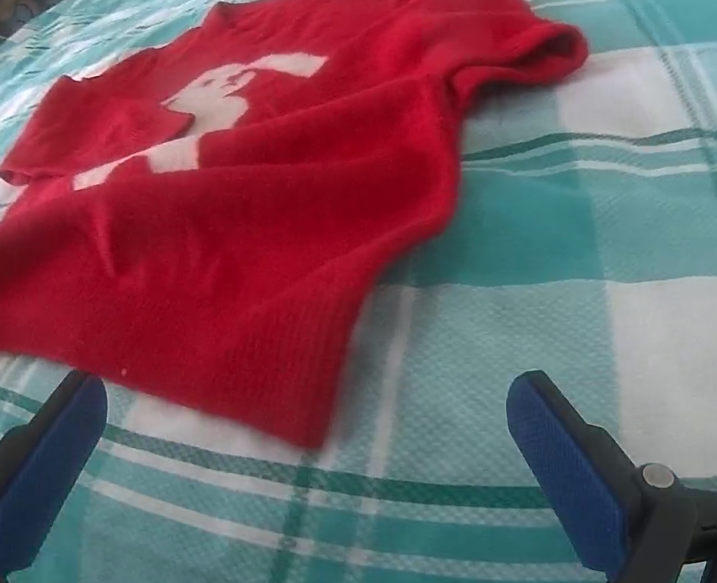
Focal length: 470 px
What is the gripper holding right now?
Nothing, it's empty

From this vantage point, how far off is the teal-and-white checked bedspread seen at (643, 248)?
~16.4 centimetres.

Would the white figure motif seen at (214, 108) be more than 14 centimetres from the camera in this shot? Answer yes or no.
Yes.

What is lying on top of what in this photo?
A red knitted garment is lying on a checked cloth.

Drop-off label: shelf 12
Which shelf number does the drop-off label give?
Shelf 12

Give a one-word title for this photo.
Laundry

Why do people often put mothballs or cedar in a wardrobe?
They help keep moths away from the clothes.

